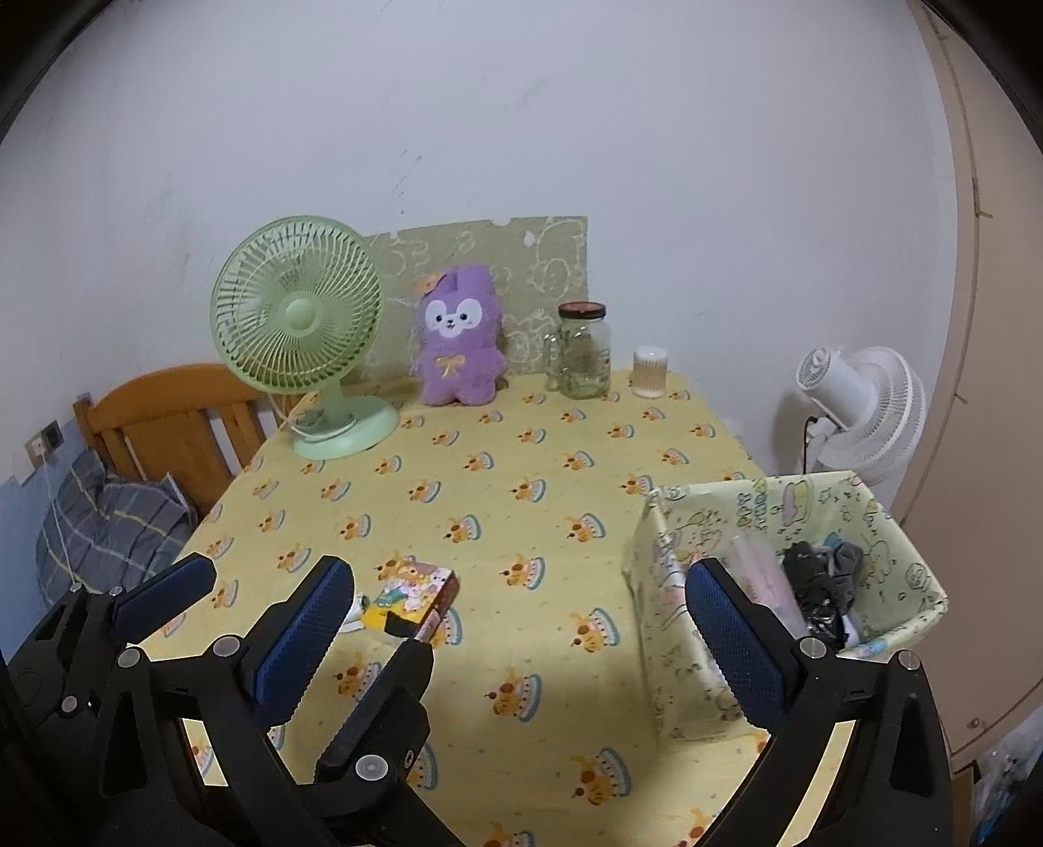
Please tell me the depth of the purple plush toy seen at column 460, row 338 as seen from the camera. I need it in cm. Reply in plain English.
The estimated depth of the purple plush toy seen at column 460, row 338 from the camera is 58.1 centimetres.
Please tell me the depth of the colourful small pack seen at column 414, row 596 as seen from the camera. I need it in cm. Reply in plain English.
The estimated depth of the colourful small pack seen at column 414, row 596 from the camera is 28.7 centimetres.
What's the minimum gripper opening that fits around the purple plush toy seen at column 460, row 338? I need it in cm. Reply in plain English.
The purple plush toy seen at column 460, row 338 measures 12.9 centimetres across.
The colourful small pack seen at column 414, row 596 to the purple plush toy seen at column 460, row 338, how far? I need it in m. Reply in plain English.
The 3D distance between the colourful small pack seen at column 414, row 596 and the purple plush toy seen at column 460, row 338 comes to 0.404 metres.
